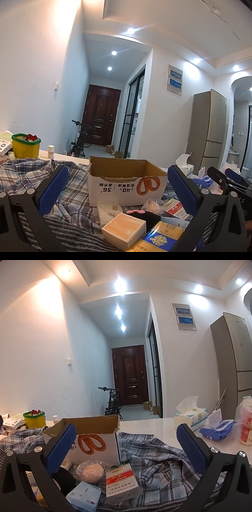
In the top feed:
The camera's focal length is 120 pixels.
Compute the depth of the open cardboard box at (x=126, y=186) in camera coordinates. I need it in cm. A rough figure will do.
26
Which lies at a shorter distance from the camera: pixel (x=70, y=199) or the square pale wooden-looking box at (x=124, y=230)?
square pale wooden-looking box at (x=124, y=230)
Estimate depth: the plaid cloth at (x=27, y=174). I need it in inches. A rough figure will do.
9
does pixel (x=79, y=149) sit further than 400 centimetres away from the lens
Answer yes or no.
No.
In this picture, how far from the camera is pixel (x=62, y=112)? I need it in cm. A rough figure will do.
172
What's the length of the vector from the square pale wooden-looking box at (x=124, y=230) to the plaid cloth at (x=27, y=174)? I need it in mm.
305
